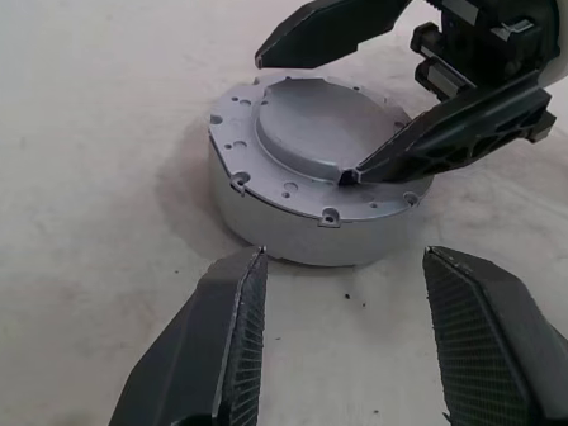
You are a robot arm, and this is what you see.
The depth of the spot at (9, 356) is 14.6 centimetres.
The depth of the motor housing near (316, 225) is 17.1 centimetres.
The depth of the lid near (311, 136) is 18.8 centimetres.
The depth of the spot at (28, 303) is 16.0 centimetres.
